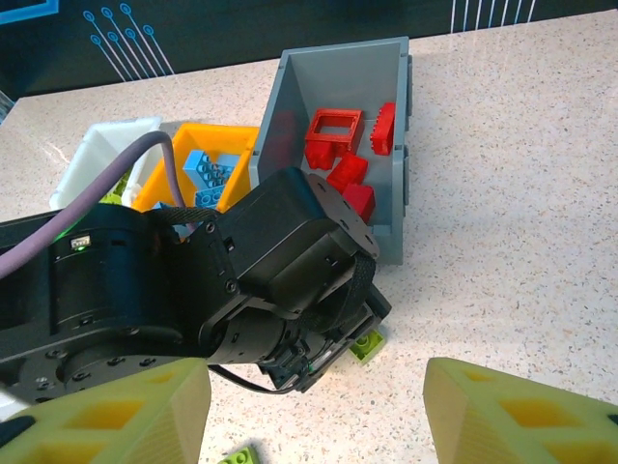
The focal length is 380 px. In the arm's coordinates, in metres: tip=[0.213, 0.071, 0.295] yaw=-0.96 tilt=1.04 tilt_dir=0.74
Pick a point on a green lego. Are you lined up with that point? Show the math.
Green lego: at (368, 345)
Spot straight below the gripper: (385, 447)
Offset right in the image ≈ -0.006 m
Offset up in the image ≈ 0.084 m
Image right, in the arm's axes = (cos(yaw), sin(yaw)) = (cos(-0.96), sin(-0.96)) = (0.574, -0.819)
Image up, in the arm's axes = (-sin(yaw), cos(yaw)) = (0.819, 0.574)
Move = offset right × image right + offset up × image up = -0.006 × (0.574, -0.819) + 0.084 × (0.819, 0.574) = (0.065, 0.053) m
New position = tip + move = (0.213, 0.071) + (0.065, 0.053) = (0.278, 0.124) m
Distance to move = √(0.065² + 0.053²) = 0.084 m
Lined up (within 0.02 m)? 0.084 ≥ 0.02, so no
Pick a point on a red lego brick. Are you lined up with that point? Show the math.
Red lego brick: at (380, 137)
Spot straight below the gripper: (385, 447)
Offset right in the image ≈ 0.034 m
Offset up in the image ≈ 0.334 m
Image right, in the arm's axes = (cos(yaw), sin(yaw)) = (cos(-0.96), sin(-0.96)) = (0.574, -0.819)
Image up, in the arm's axes = (-sin(yaw), cos(yaw)) = (0.819, 0.574)
Move = offset right × image right + offset up × image up = 0.034 × (0.574, -0.819) + 0.334 × (0.819, 0.574) = (0.293, 0.164) m
New position = tip + move = (0.213, 0.071) + (0.293, 0.164) = (0.506, 0.235) m
Distance to move = √(0.293² + 0.164²) = 0.336 m
Lined up (within 0.02 m)? 0.336 ≥ 0.02, so no
